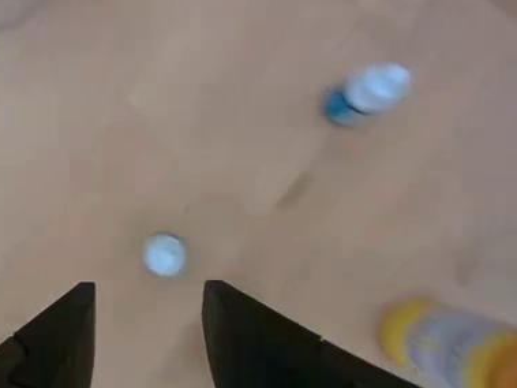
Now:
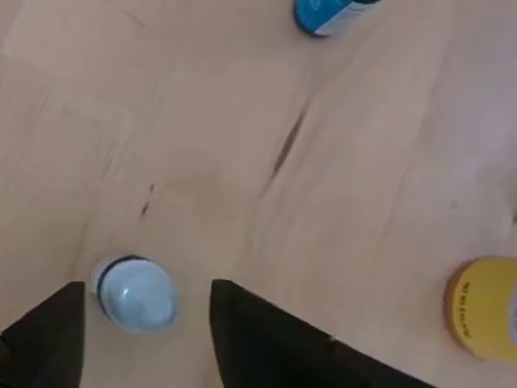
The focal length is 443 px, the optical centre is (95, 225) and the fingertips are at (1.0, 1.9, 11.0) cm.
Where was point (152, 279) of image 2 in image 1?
[174, 249]
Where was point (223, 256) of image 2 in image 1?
[231, 247]
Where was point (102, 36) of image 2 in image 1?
[190, 101]
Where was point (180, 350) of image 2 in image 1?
[185, 296]
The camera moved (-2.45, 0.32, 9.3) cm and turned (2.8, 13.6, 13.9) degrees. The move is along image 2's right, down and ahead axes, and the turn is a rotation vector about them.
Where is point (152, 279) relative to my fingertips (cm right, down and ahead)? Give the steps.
In image 1: (174, 249)
Lens distortion: small
With the camera's turn undone = (174, 249) rotated by (-2.8, -13.6, -13.9) degrees = (75, 263)
Shift in x = 75 - 152 = -77 px
Pixels from centre = 75 - 95 = -20 px
Depth = (focal length * move right - pixels from centre * move ahead) / shift = (443 * (-2.45) - (-20) * 9.3) / (-77) = (-1085.35 - (-186)) / (-77) = -899.35 / (-77) = 11.7 cm
Right of the camera = (x - centre x) * depth / focal length = (152 - 95) * 11.7 / 443 = 1.5 cm
Down from the camera = (y - centre y) * depth / focal length = (279 - 225) * 11.7 / 443 = 1.4 cm
From the fingertips = (right, down, depth) - fingertips = (1.5, 1.4, 11.7) - (1.0, 1.9, 11.0) = (0.5, -0.5, 0.7) cm
Between the fingers? maybe
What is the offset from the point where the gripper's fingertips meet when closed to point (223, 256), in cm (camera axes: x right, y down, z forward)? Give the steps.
In image 1: (231, 247)
Lens distortion: small
With the camera's turn undone = (231, 247) rotated by (-2.8, -13.6, -13.9) degrees = (127, 248)
Shift in x = 127 - 223 = -96 px
Pixels from centre = 127 - 95 = 32 px
Depth = (focal length * move right - pixels from centre * move ahead) / shift = (443 * (-2.45) - 32 * 9.3) / (-96) = (-1085.35 - 297.6) / (-96) = -1382.95 / (-96) = 14.4 cm
Right of the camera = (x - centre x) * depth / focal length = (223 - 95) * 14.4 / 443 = 4.2 cm
Down from the camera = (y - centre y) * depth / focal length = (256 - 225) * 14.4 / 443 = 1.0 cm
From the fingertips = (right, down, depth) - fingertips = (4.2, 1.0, 14.4) - (1.0, 1.9, 11.0) = (3.2, -0.9, 3.4) cm
Between the fingers? no
